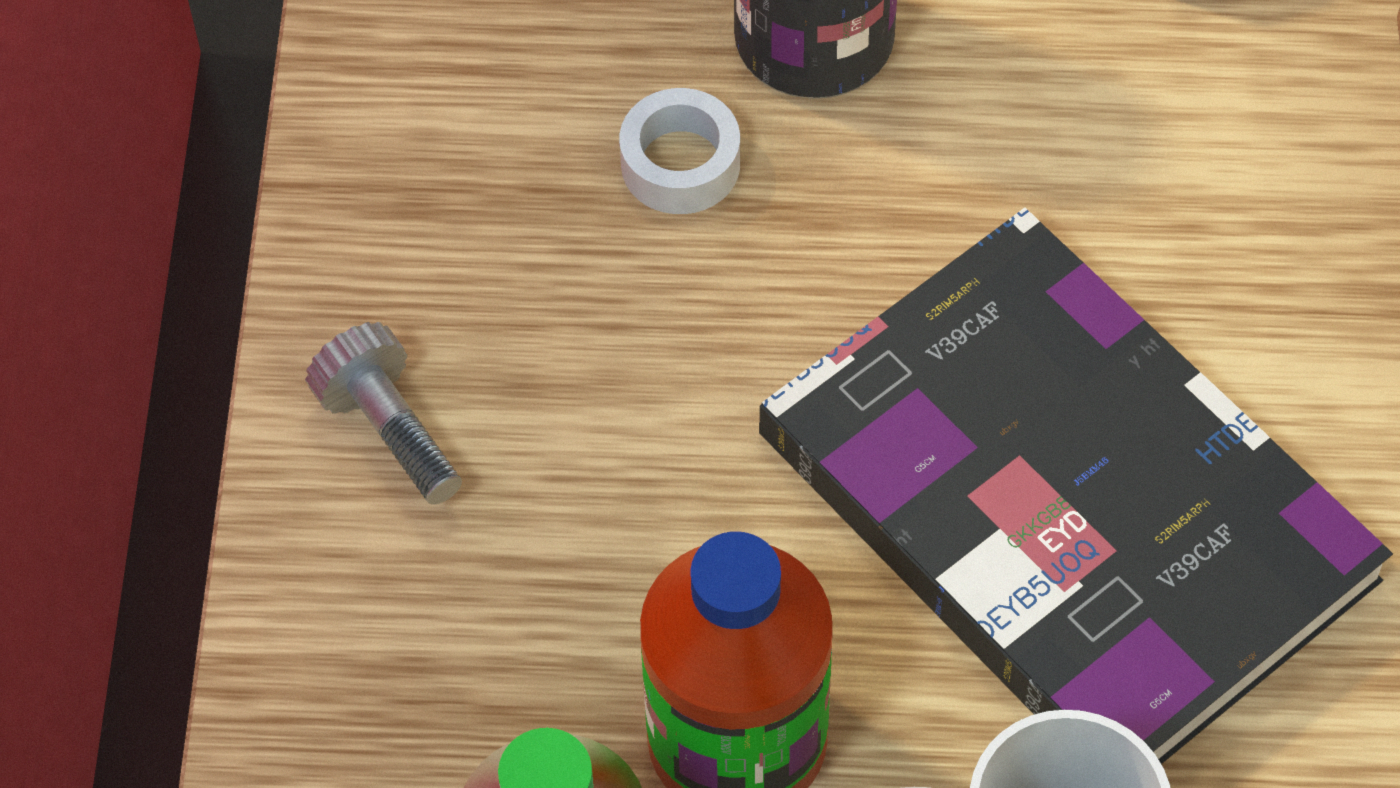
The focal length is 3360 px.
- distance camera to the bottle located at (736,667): 3.7 feet
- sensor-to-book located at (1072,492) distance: 4.1 feet
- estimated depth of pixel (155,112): 6.8 feet
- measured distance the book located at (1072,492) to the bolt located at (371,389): 0.9 feet
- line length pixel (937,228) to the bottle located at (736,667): 0.9 feet
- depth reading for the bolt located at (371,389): 4.2 feet
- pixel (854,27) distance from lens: 4.4 feet
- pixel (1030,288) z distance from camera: 4.3 feet
